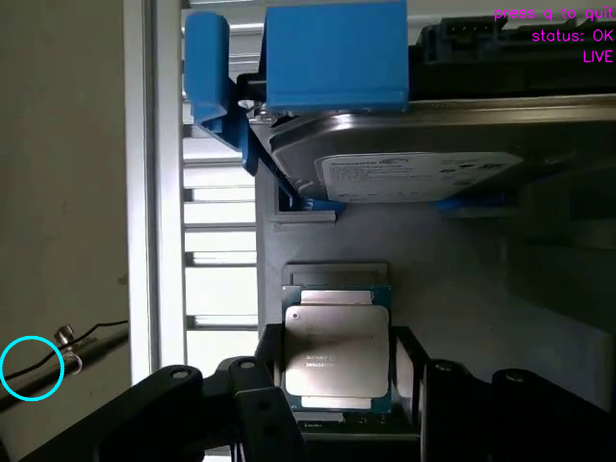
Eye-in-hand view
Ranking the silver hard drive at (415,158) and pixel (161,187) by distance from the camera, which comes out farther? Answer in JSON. {"answer": "pixel (161,187)"}
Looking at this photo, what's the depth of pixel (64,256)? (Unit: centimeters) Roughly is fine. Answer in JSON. {"answer_cm": 116}
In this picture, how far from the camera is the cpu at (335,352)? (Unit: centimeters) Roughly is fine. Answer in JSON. {"answer_cm": 14}
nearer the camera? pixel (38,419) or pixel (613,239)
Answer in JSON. {"answer": "pixel (613,239)"}
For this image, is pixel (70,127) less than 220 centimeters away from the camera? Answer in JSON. {"answer": true}
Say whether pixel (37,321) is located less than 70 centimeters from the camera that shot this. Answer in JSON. {"answer": false}
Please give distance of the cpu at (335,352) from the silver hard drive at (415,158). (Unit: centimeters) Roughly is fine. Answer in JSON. {"answer_cm": 8}
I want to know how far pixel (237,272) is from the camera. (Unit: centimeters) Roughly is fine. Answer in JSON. {"answer_cm": 23}
